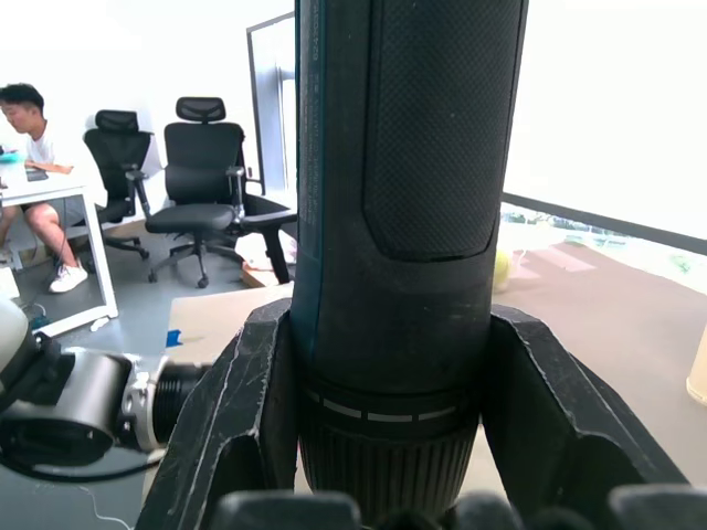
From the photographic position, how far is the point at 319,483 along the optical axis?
0.090 meters

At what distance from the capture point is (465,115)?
0.062m

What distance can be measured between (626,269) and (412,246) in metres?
0.887

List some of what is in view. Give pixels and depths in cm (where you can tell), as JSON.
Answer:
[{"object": "screwdriver", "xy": [409, 221], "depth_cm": 6.5}, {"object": "seated person", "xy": [49, 225]}]

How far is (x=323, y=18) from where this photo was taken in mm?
59

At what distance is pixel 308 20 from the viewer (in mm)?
61

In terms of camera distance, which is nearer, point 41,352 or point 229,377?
point 229,377

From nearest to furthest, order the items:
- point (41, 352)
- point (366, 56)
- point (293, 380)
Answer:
point (366, 56) < point (293, 380) < point (41, 352)

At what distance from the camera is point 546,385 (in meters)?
0.063

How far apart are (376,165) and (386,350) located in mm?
30

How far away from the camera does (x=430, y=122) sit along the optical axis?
0.200 ft

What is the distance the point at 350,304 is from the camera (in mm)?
70

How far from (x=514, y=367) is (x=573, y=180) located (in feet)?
3.276

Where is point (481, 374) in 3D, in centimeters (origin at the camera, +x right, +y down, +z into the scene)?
(2.3, 2.2, 8.0)

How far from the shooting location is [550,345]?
71 millimetres

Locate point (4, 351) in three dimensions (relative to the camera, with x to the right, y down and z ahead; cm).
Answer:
(-19.9, 5.3, 24.2)

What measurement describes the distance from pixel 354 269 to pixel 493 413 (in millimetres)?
40

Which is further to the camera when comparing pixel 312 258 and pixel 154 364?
pixel 154 364
